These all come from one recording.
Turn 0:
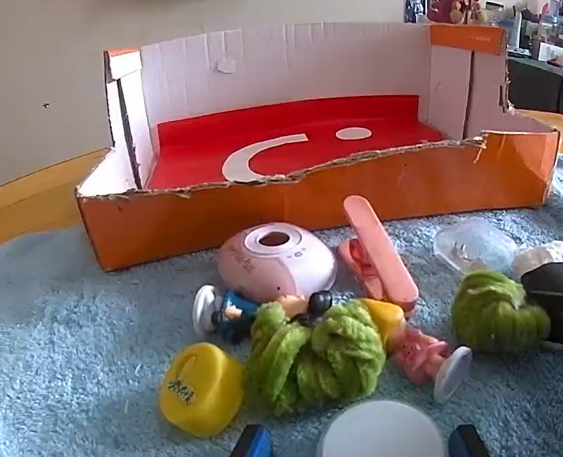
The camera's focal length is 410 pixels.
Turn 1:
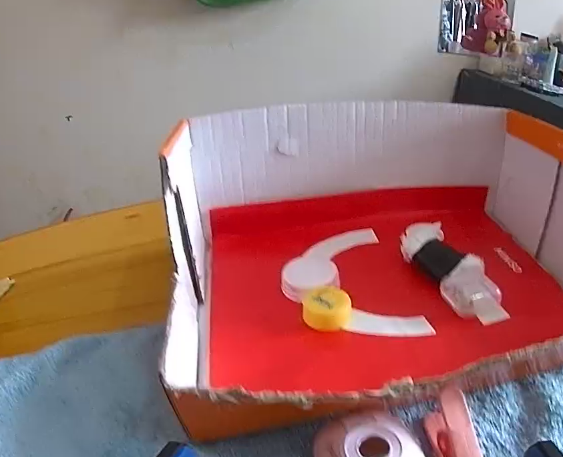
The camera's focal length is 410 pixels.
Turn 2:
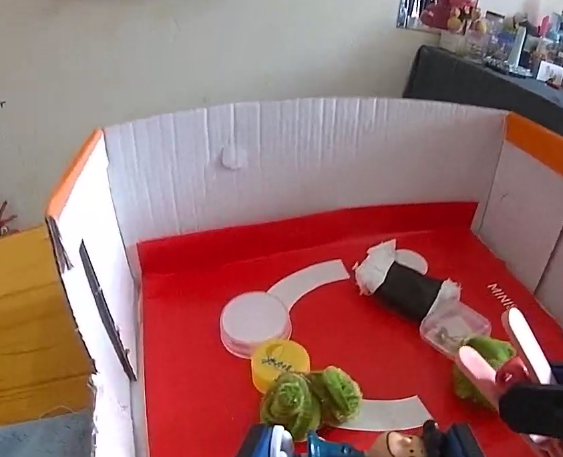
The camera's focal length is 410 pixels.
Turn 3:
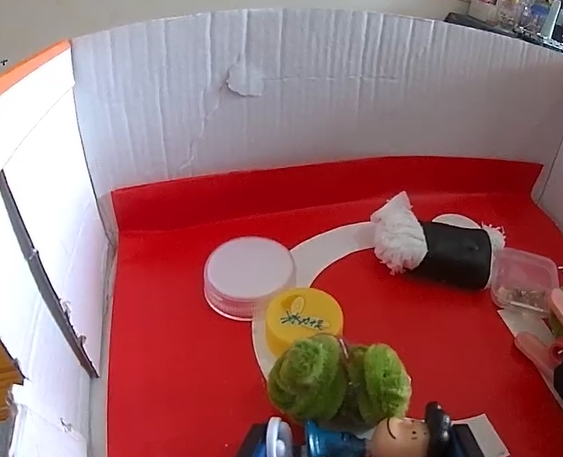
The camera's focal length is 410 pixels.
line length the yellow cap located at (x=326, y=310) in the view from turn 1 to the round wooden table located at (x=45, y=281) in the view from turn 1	279 mm.
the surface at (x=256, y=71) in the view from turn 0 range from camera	361 mm.
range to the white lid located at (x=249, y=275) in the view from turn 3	165 mm.
